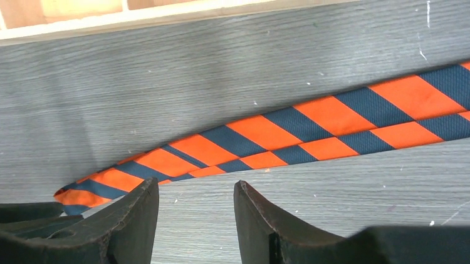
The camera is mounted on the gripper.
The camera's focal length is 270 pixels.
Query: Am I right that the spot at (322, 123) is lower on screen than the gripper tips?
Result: No.
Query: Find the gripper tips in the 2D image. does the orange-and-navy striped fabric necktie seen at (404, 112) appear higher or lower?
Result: Higher.
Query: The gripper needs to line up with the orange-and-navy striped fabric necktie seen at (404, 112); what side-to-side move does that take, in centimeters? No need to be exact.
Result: 16 centimeters right.
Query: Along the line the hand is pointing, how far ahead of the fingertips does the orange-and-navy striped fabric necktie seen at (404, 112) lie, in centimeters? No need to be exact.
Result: 7 centimeters.
